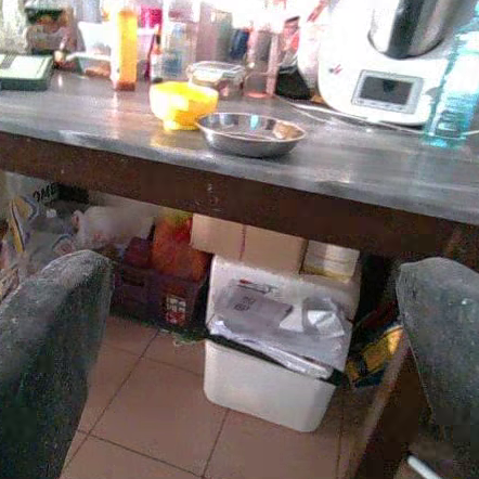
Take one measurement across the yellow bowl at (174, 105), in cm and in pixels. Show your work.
Real span ≈ 10.1 cm
Opposite edges: (151, 105), (216, 105)
Apparent span = 216 − 151 = 65 px
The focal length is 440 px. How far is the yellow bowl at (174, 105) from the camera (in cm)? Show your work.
Depth = focal length × real span ÷ apparent span = 440 × 10.1 ÷ 65 = 68.4 cm
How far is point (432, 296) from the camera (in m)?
0.09
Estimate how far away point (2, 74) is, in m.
0.84
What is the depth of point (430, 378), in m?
0.09
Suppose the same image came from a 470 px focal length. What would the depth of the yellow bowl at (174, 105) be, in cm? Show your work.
Depth = focal length × real span ÷ apparent span = 470 × 10.1 ÷ 65 = 73.0 cm
